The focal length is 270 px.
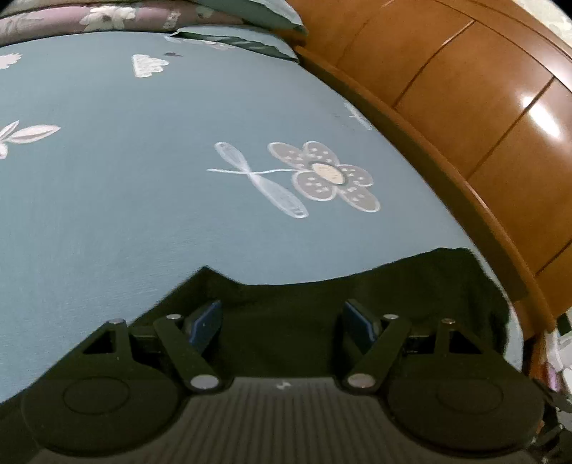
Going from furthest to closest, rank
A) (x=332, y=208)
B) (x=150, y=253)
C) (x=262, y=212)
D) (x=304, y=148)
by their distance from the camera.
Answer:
(x=304, y=148) → (x=332, y=208) → (x=262, y=212) → (x=150, y=253)

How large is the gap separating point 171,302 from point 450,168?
0.577 metres

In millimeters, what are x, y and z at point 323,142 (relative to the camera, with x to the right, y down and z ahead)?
(65, -163, 411)

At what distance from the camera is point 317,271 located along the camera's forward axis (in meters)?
0.231

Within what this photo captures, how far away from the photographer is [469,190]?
44.8cm

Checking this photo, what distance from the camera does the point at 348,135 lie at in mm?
478

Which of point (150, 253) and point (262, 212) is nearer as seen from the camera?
point (150, 253)

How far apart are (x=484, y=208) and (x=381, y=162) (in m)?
0.243

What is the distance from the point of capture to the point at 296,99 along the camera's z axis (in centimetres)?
49.4

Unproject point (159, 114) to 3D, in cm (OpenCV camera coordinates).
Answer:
(-15.1, -15.7, 27.4)

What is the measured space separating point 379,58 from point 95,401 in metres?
0.817

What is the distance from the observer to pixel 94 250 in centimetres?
15.2

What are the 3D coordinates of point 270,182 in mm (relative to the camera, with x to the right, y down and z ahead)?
(-14, -64, 281)

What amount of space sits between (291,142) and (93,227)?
0.941 feet

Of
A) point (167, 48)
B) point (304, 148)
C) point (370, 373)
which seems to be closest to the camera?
point (370, 373)

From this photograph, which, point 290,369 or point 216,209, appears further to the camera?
point 216,209

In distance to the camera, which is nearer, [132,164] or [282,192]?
[132,164]

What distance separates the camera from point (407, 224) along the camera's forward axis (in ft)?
1.195

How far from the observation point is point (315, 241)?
25.5cm

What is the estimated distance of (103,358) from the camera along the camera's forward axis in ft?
0.209

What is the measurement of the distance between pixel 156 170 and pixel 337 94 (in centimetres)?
63.1

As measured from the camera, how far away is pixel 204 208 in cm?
22.0

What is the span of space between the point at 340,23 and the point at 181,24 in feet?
1.646
